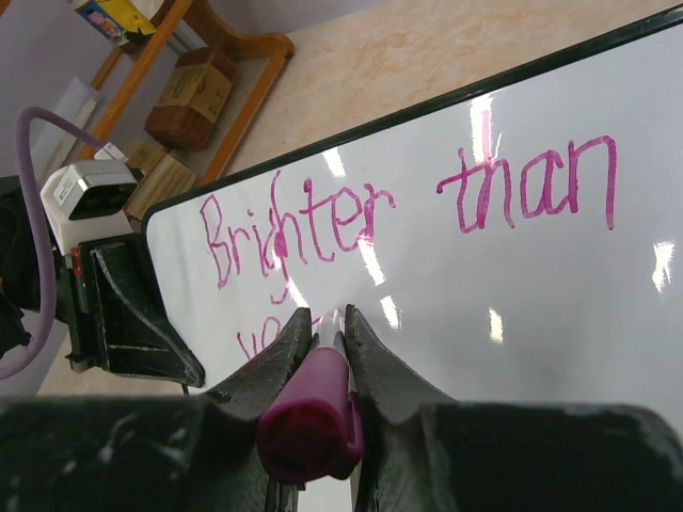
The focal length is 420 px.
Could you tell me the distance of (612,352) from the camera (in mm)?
155

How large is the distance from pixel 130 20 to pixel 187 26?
7.59 inches

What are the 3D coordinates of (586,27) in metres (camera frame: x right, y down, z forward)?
(0.228, -0.216, 0.384)

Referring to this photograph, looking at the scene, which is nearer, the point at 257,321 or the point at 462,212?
the point at 462,212

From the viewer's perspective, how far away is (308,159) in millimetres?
217

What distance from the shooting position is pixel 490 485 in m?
0.030

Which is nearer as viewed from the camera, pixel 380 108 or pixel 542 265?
pixel 542 265

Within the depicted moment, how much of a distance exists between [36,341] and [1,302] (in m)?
0.133

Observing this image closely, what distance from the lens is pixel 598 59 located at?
144 millimetres

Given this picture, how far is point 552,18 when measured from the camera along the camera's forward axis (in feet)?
1.342

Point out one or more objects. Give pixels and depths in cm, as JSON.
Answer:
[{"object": "fat magenta marker", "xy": [311, 410], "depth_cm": 6.6}]

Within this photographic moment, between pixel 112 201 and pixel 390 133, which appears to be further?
pixel 112 201

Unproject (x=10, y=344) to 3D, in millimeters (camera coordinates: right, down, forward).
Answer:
(-267, 68, 333)

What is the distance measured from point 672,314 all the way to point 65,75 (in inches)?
32.70

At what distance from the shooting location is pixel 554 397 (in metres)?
0.167

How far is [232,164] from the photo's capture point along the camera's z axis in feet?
2.003

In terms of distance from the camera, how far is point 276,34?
2.067 ft

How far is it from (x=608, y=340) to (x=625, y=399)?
22mm
